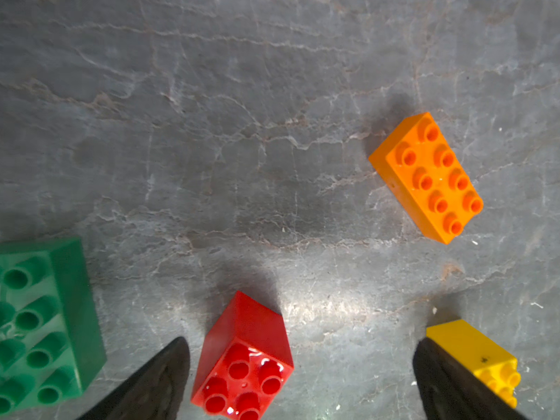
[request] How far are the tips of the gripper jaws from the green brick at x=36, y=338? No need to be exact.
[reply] Close to 11 cm.
